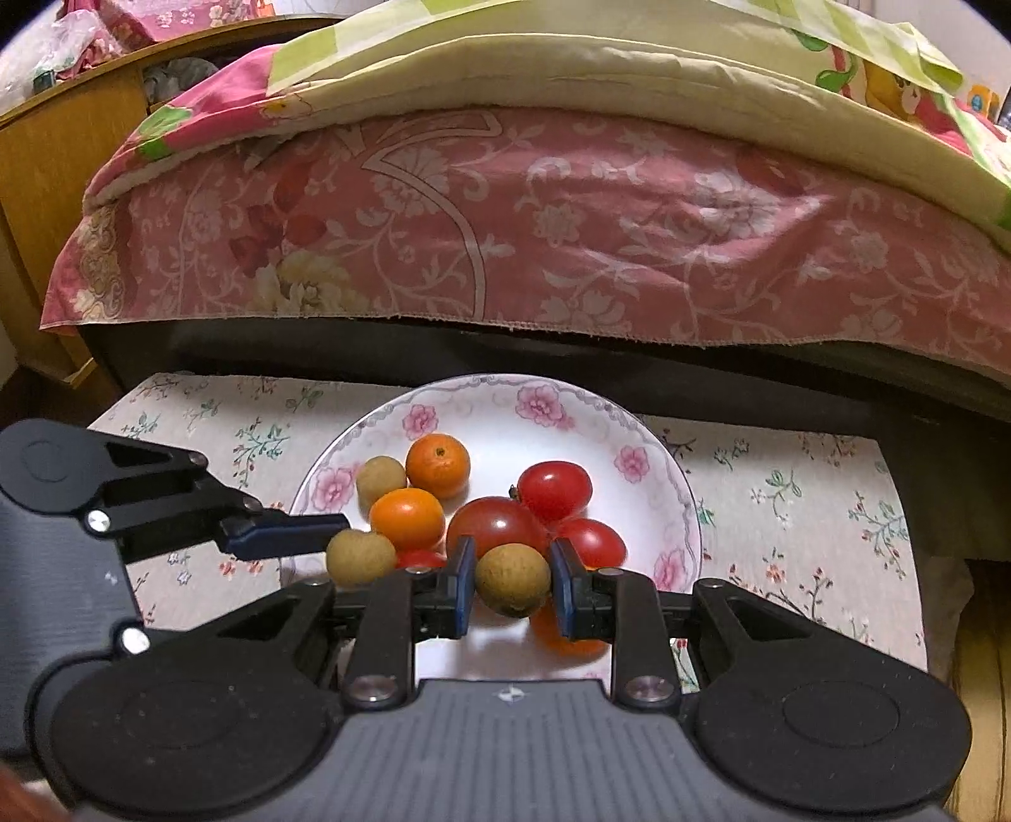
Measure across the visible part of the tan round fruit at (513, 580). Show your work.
True size ≈ 2.1 cm
Opposite edges: (513, 543), (513, 617)
Size in pixels = 617 - 543 = 74 px
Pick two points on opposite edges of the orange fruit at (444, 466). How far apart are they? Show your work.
True size ≈ 3.0 cm
Opposite edges: (409, 450), (468, 478)
Size in pixels = sqrt((468 - 409)^2 + (478 - 450)^2) = 65 px
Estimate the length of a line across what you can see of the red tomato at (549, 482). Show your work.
True size ≈ 2.7 cm
Opposite edges: (531, 466), (579, 511)
Size in pixels = sqrt((579 - 531)^2 + (511 - 466)^2) = 66 px
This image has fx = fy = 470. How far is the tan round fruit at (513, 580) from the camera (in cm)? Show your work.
Depth = focal length * true size / size in pixels = 470 * 2.1 / 74 = 13.3 cm
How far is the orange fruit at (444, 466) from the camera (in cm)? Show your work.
Depth = focal length * true size / size in pixels = 470 * 3.0 / 65 = 21.7 cm
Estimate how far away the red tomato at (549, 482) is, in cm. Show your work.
Depth = focal length * true size / size in pixels = 470 * 2.7 / 66 = 19.2 cm
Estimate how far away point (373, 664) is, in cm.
6.0
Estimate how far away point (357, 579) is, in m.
0.16
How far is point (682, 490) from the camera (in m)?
0.19
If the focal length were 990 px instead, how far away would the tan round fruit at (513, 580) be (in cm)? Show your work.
Depth = focal length * true size / size in pixels = 990 * 2.1 / 74 = 28.1 cm
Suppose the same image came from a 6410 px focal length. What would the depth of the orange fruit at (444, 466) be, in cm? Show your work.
Depth = focal length * true size / size in pixels = 6410 * 3.0 / 65 = 295.8 cm
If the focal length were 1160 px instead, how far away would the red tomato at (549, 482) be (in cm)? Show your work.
Depth = focal length * true size / size in pixels = 1160 * 2.7 / 66 = 47.5 cm
